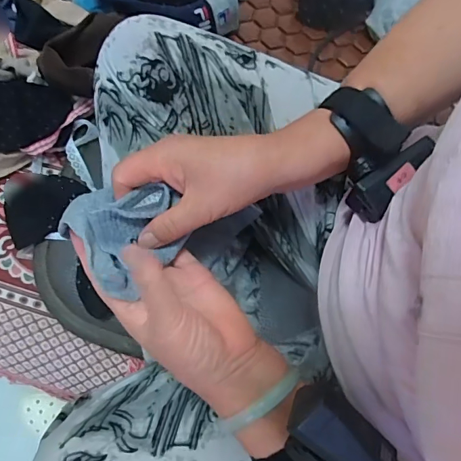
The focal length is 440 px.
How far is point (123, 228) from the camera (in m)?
0.309
